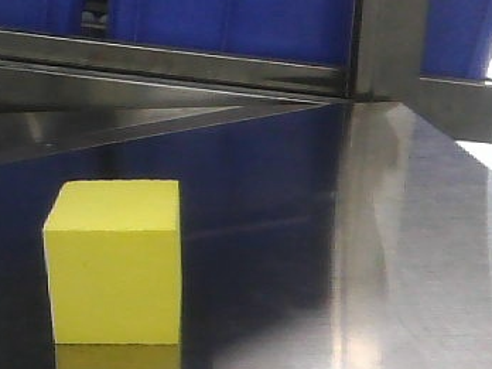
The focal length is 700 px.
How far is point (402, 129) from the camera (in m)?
0.747
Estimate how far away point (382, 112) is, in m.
0.738
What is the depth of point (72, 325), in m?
0.325
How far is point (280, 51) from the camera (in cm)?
79.5
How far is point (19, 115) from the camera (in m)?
0.726
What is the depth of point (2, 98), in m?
0.716
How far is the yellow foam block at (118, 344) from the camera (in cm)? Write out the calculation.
True size: about 5.9 cm
Opposite edges: (55, 344), (181, 344)
Size in the image = 181 - 55 = 126 px
Depth = focal length * true size / size in the image = 700 * 5.9 / 126 = 32.8 cm
